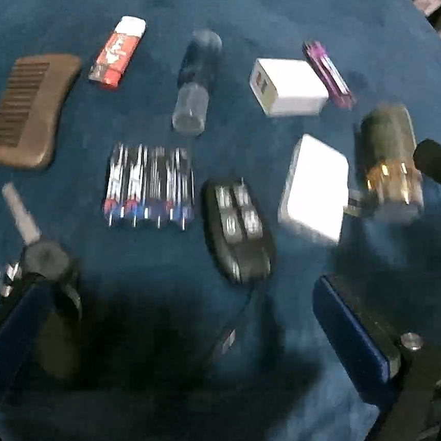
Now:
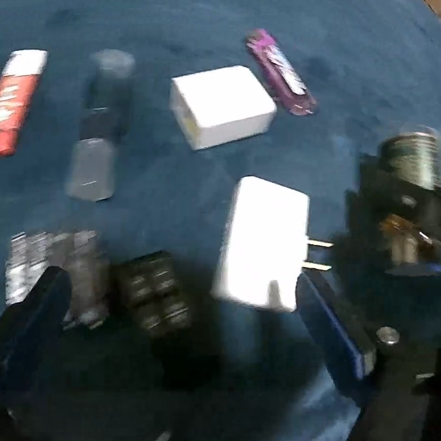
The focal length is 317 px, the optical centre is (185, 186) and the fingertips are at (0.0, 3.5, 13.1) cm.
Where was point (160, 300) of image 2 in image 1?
[240, 212]
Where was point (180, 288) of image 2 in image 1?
[255, 207]
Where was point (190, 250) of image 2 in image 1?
[260, 183]
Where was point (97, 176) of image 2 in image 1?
[197, 113]
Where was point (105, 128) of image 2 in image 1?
[205, 81]
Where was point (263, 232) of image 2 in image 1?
[316, 179]
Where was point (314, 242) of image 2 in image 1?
[353, 197]
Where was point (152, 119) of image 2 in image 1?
[232, 87]
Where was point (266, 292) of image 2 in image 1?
[318, 222]
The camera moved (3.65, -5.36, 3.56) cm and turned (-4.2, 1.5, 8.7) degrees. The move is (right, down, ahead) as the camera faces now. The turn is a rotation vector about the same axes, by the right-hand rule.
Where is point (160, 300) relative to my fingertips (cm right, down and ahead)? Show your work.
Same point in image 1: (240, 212)
Lens distortion: small
With the camera's turn undone = (240, 212) rotated by (4.2, -1.5, -8.7) degrees = (233, 181)
Shift in y = 181 - 300 = -119 px
Pixels from centre = 181 - 186 = -5 px
Depth = (focal length * move down - pixels from centre * move ahead) / shift = (317 * (-5.36) - (-5) * 3.56) / (-119) = (-1699.12 - (-17.8)) / (-119) = -1681.32 / (-119) = 14.1 cm
Right of the camera ≈ -1.2 cm
Down from the camera ≈ 5.3 cm
From the fingertips = (right, down, depth) - fingertips = (-1.2, 5.3, 14.1) - (0.0, 3.5, 13.1) = (-1.2, 1.8, 1.0) cm
Between the fingers? no
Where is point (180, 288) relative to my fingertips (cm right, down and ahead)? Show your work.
Same point in image 1: (255, 207)
Lens distortion: small
With the camera's turn undone = (255, 207) rotated by (4.2, -1.5, -8.7) degrees = (247, 174)
Shift in y = 174 - 288 = -114 px
Pixels from centre = 174 - 186 = -12 px
Depth = (focal length * move down - pixels from centre * move ahead) / shift = (317 * (-5.36) - (-12) * 3.56) / (-114) = (-1699.12 - (-42.72)) / (-114) = -1656.4 / (-114) = 14.5 cm
Right of the camera = (x - centre x) * depth / focal length = (180 - 185) * 14.5 / 317 = -0.2 cm
Down from the camera = (y - centre y) * depth / focal length = (288 - 186) * 14.5 / 317 = 4.7 cm
From the fingertips = (right, down, depth) - fingertips = (-0.2, 4.7, 14.5) - (0.0, 3.5, 13.1) = (-0.2, 1.2, 1.4) cm
Between the fingers? maybe
